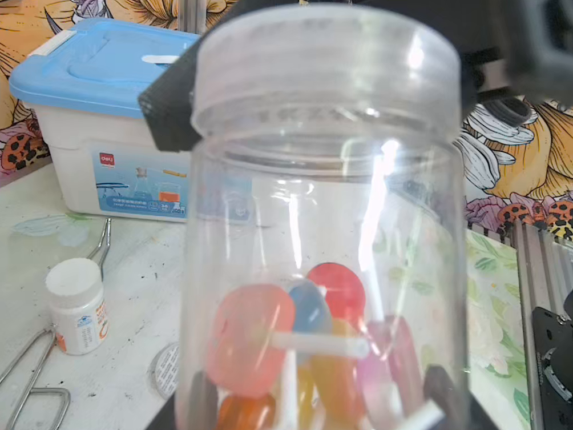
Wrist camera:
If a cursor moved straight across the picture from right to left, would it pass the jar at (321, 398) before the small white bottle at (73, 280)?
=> yes
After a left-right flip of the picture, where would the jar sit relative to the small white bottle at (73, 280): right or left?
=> left
